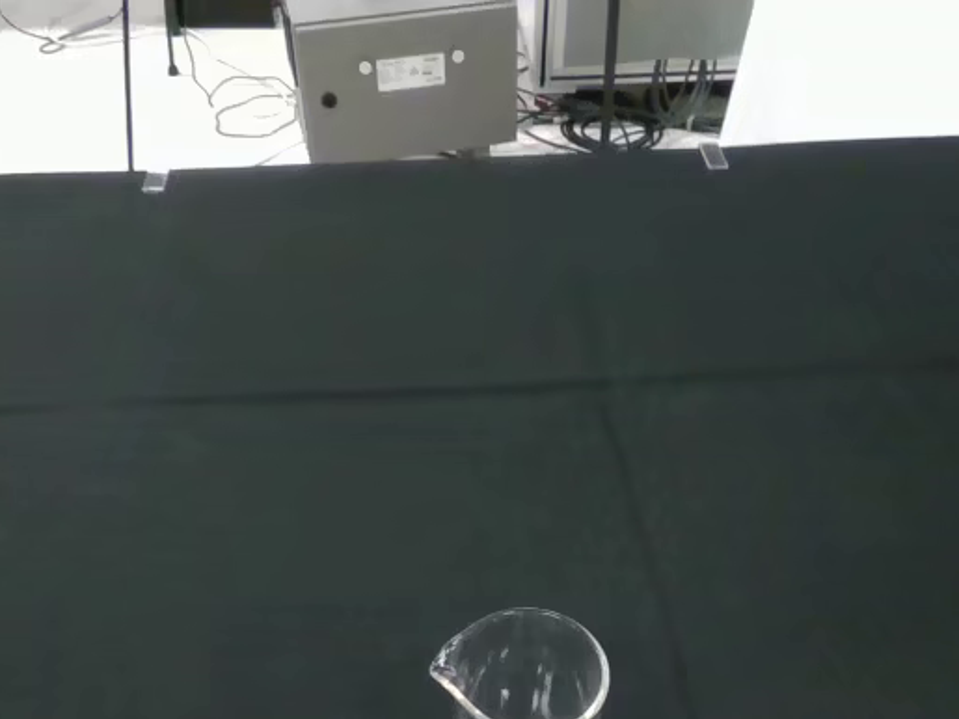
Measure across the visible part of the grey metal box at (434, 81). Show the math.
Real size ~ 39.6 cm
Endpoints: (298, 81), (514, 81)
Size in pixels = 514 - 298 = 216 px
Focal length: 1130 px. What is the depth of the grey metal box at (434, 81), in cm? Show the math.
Depth = focal length * real size / size in pixels = 1130 * 39.6 / 216 = 207.2 cm
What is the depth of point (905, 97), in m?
1.462
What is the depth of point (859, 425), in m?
0.753
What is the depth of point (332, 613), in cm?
63.1
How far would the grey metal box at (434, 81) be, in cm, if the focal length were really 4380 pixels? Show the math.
Depth = focal length * real size / size in pixels = 4380 * 39.6 / 216 = 803.0 cm
